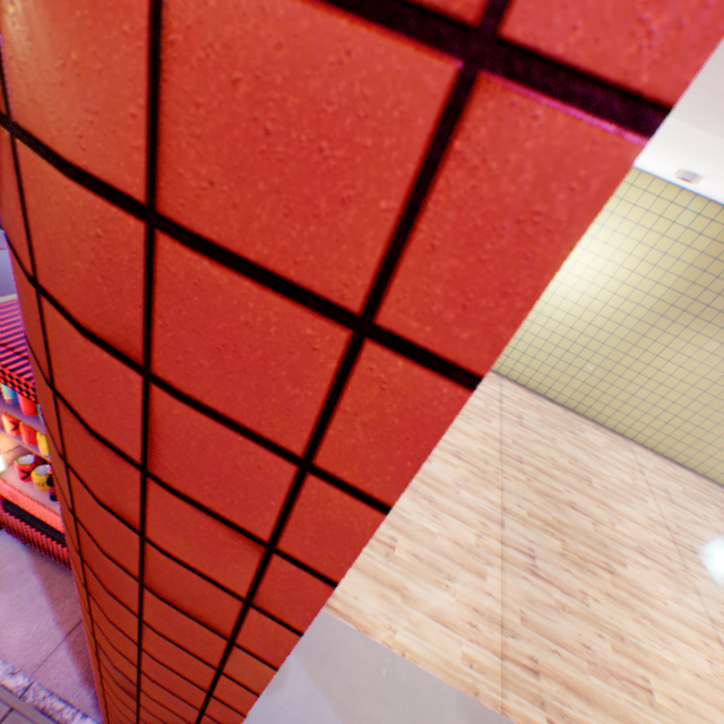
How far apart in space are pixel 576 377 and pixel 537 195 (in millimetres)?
8790

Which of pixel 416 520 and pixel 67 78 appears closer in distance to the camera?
pixel 67 78

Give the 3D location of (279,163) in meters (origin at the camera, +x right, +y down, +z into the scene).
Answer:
(-0.06, -0.15, 0.27)

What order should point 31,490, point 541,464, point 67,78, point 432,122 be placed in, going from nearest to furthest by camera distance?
1. point 432,122
2. point 67,78
3. point 31,490
4. point 541,464

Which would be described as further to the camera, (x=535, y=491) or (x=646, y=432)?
(x=646, y=432)

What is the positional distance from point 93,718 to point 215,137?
3.65 metres

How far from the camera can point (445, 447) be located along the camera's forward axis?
5.69 meters

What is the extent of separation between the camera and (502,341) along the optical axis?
280 mm

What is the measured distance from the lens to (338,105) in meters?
0.24

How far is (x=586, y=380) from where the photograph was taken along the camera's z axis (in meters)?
7.74

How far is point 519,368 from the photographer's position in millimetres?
8078

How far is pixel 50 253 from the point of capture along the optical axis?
44cm

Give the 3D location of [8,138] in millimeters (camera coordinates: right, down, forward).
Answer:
(-394, -249, 404)

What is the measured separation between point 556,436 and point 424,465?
11.3 feet

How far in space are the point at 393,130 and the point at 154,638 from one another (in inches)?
46.7

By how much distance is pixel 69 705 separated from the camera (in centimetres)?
237

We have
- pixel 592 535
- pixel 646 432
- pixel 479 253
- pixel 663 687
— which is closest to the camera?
pixel 479 253

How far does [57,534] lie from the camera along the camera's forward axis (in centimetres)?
265

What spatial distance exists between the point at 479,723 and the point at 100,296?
4.30 metres

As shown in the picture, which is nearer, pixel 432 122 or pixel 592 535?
pixel 432 122

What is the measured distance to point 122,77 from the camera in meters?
0.29

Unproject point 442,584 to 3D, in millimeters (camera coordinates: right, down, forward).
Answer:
(876, 2407, 3920)

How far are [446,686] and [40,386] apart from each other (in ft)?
13.1
